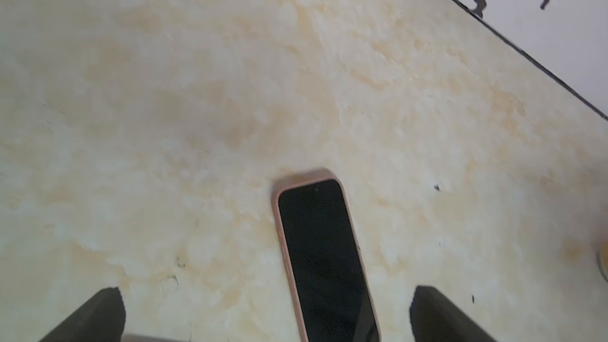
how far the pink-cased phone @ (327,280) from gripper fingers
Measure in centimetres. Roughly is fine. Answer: roughly 20 centimetres
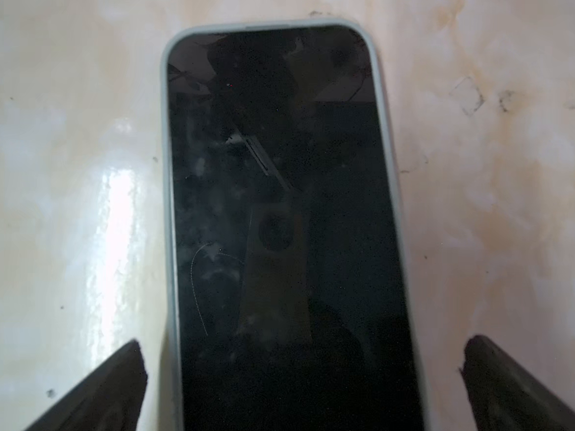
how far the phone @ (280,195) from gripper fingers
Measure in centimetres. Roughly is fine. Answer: roughly 5 centimetres
